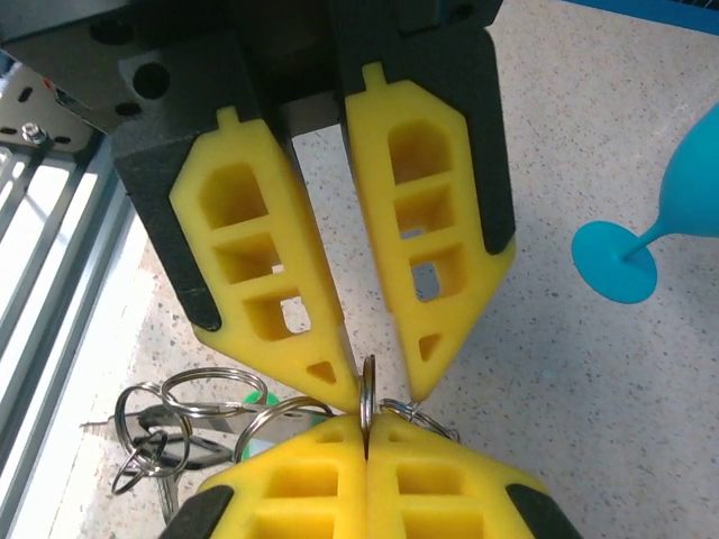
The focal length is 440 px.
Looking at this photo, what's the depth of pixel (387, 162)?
78mm
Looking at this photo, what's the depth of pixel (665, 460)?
287mm
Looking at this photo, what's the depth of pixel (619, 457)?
283mm
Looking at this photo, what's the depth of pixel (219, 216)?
83mm
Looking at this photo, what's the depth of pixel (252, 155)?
77mm
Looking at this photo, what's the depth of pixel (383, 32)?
73mm
